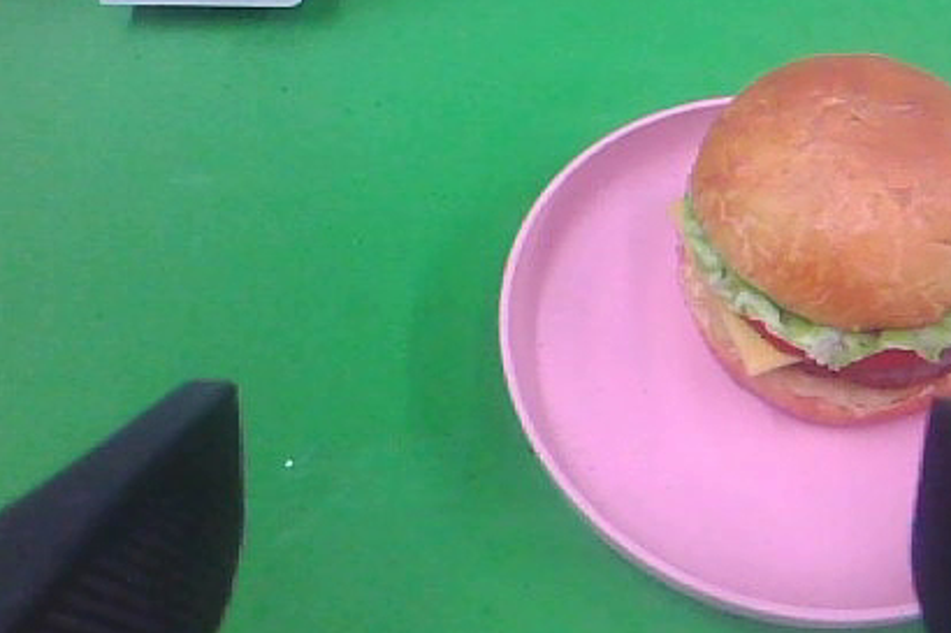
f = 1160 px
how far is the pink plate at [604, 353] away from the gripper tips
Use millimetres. 281
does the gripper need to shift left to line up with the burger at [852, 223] No
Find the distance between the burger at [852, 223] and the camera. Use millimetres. 323
